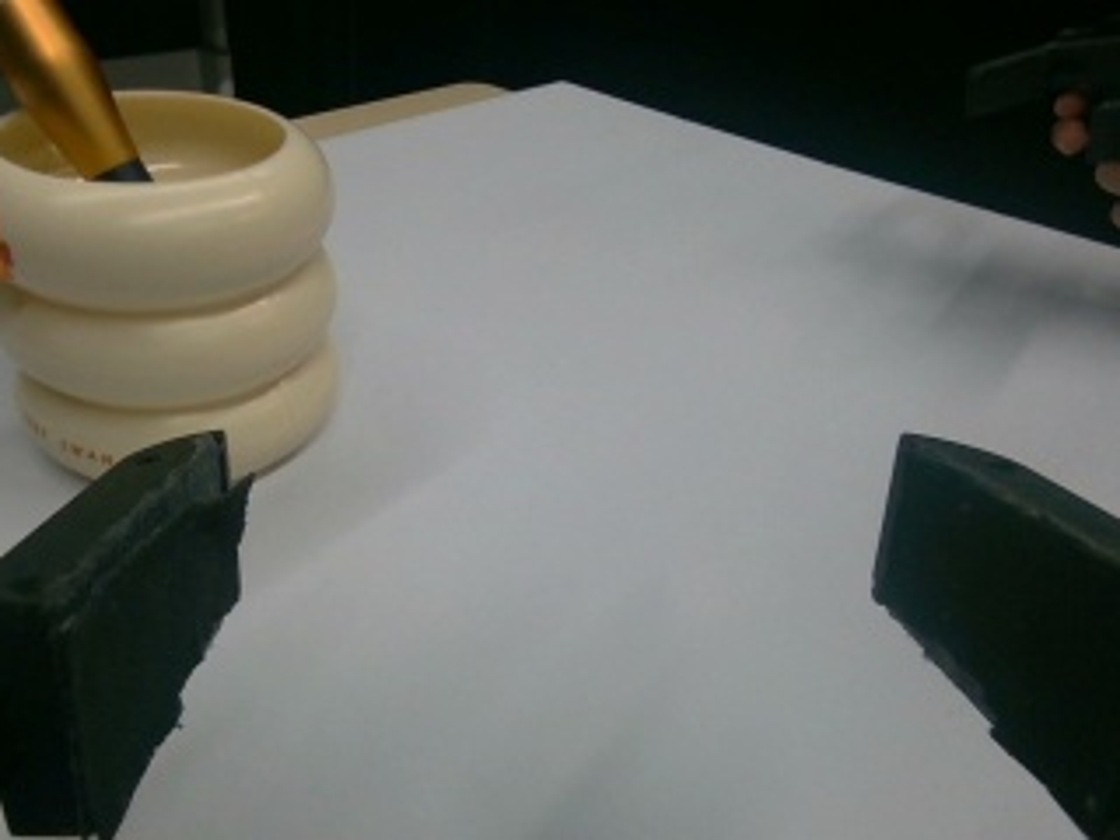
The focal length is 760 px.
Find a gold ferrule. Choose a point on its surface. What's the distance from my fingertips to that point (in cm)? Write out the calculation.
Where the fingertips would meet: at (554, 470), depth ≈ 11.4 cm
Gold ferrule: at (40, 50), depth ≈ 19.9 cm
Ahead = object depth - fingertip depth = 19.9 - 11.4 = 8.5 cm
Right of the fingertips ≈ -12.9 cm
Down from the fingertips ≈ -10.5 cm
Distance = √(ahead² + right² + down²) = √(8.5² + (-12.9)² + (-10.5)²) = 18.7 cm
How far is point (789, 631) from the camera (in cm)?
22.8
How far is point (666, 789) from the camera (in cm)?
18.5
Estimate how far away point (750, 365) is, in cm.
34.2
